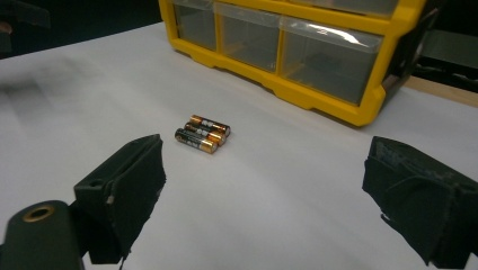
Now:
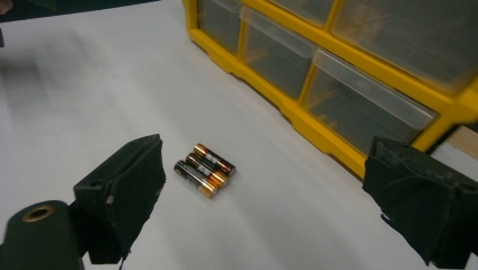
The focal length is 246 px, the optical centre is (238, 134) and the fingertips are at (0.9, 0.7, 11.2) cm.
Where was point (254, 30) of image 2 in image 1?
[227, 22]
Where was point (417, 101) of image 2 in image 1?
[366, 32]
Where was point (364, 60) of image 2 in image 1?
[321, 13]
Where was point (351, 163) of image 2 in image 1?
[334, 110]
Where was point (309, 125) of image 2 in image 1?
[290, 88]
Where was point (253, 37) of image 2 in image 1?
[227, 29]
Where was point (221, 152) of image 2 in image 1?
[214, 119]
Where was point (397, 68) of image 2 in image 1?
[346, 11]
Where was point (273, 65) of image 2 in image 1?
[250, 53]
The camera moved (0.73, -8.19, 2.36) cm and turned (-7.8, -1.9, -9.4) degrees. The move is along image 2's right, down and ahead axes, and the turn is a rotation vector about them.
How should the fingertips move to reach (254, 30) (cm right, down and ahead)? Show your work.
Same point in image 1: (227, 22)
Lens distortion: small
Corrected for the turn = (227, 22) rotated by (7.8, 1.9, 9.4) degrees = (257, -21)
Disparity in y = -21 - 30 = -51 px
Pixels from centre = -21 - 134 = -155 px
Depth = (focal length × move down - pixels from centre × move ahead) / disparity = (246 × (-8.19) - (-155) × 2.36) / (-51) = (-2014.74 - (-365.8)) / (-51) = -1648.94 / (-51) = 32.3 cm
Right of the camera = (x - centre x) × depth / focal length = (254 - 238) × 32.3 / 246 = 2.1 cm
Down from the camera = (y - centre y) × depth / focal length = (30 - 134) × 32.3 / 246 = -13.7 cm
From the fingertips = (right, down, depth) - fingertips = (2.1, -13.7, 32.3) - (0.9, 0.7, 11.2) = (1.2, -14.4, 21.1) cm
Between the fingers? no
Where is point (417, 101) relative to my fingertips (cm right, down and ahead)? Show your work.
Same point in image 1: (366, 32)
Lens distortion: small
Corrected for the turn = (366, 32) rotated by (7.8, 1.9, 9.4) degrees = (404, 13)
Disparity in y = 13 - 101 = -88 px
Pixels from centre = 13 - 134 = -121 px
Depth = (focal length × move down - pixels from centre × move ahead) / disparity = (246 × (-8.19) - (-121) × 2.36) / (-88) = (-2014.74 - (-285.56)) / (-88) = -1729.18 / (-88) = 19.6 cm
Right of the camera ≈ 14.5 cm
Down from the camera ≈ -2.6 cm
From the fingertips = (right, down, depth) - fingertips = (14.5, -2.6, 19.6) - (0.9, 0.7, 11.2) = (13.6, -3.3, 8.4) cm
Between the fingers? no
